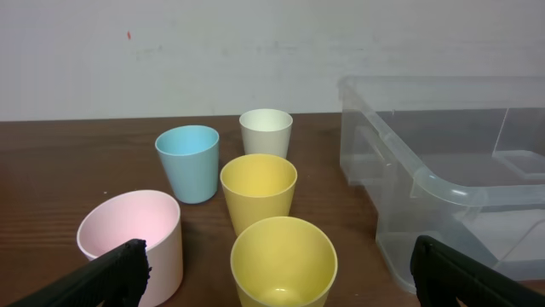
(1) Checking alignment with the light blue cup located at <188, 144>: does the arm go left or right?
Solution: left
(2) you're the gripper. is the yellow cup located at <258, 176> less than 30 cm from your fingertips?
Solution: Yes
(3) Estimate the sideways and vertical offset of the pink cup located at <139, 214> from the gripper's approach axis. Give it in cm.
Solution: 12.6 to the left, 9.2 down
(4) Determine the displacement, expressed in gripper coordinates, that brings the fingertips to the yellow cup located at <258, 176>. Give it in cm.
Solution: 1.8 to the left, 9.0 down, 20.3 forward
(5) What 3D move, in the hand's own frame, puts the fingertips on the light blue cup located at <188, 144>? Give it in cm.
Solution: 11.3 to the left, 7.7 down, 26.2 forward
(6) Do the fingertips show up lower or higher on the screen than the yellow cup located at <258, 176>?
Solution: Lower
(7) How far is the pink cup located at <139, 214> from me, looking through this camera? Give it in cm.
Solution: 25.8
